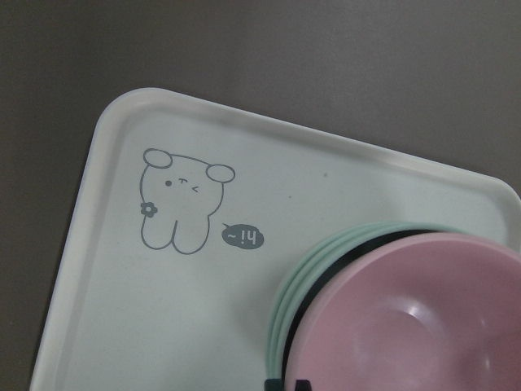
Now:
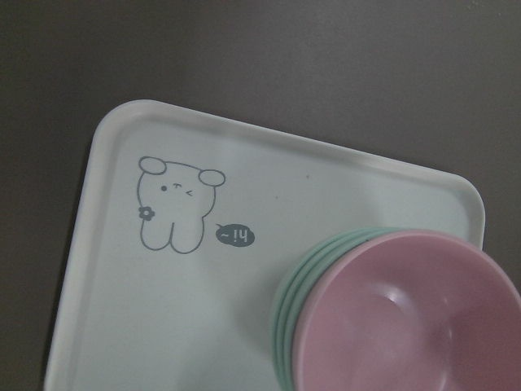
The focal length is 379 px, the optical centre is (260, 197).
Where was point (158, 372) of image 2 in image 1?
[155, 381]
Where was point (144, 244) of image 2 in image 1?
[144, 243]
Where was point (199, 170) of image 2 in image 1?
[208, 165]
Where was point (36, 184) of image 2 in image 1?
[34, 175]
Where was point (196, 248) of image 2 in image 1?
[200, 248]
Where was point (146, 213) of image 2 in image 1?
[148, 209]
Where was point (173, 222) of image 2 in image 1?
[177, 220]
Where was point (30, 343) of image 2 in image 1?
[22, 342]
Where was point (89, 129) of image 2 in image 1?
[91, 118]
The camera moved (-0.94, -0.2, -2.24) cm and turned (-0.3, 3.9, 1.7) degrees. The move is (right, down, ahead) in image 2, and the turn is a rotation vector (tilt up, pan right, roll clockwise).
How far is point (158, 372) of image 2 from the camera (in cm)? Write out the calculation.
Same point in image 1: (155, 381)
Lens distortion: small
Without the rotation = (155, 381) rotated by (0.3, -3.9, -1.7) degrees = (133, 386)
Shift in x = 133 - 158 = -25 px
Pixels from centre = 133 - 260 = -127 px
Depth = (focal length × move right - pixels from centre × move ahead) / shift = (379 × (-0.94) - (-127) × (-2.24)) / (-25) = (-356.26 - 284.48) / (-25) = -640.74 / (-25) = 25.6 cm
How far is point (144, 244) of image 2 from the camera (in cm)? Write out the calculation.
Same point in image 1: (144, 243)
Lens distortion: small
Without the rotation = (144, 243) rotated by (0.3, -3.9, -1.7) degrees = (117, 246)
Shift in x = 117 - 144 = -27 px
Pixels from centre = 117 - 260 = -143 px
Depth = (focal length × move right - pixels from centre × move ahead) / shift = (379 × (-0.94) - (-143) × (-2.24)) / (-27) = (-356.26 - 320.32) / (-27) = -676.58 / (-27) = 25.1 cm
